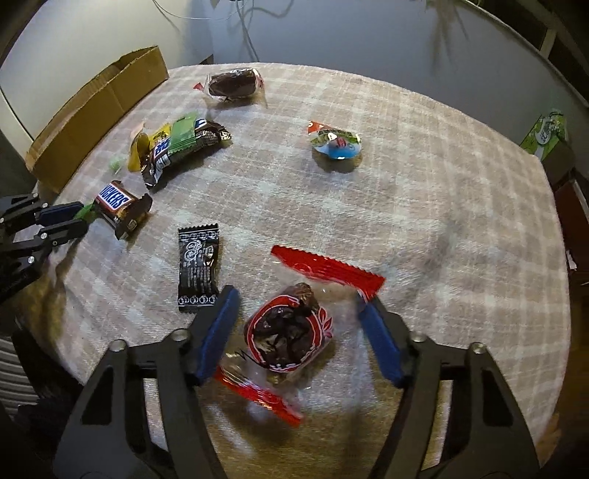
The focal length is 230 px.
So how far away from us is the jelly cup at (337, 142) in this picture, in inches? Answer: 6 inches.
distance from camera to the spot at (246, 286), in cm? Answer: 13 centimetres.
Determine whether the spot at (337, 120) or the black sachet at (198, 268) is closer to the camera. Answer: The black sachet at (198, 268).
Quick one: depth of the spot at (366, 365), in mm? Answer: 103 millimetres.
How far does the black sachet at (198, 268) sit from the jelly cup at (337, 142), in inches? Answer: 5 inches.
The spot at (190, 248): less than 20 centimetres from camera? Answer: Yes.
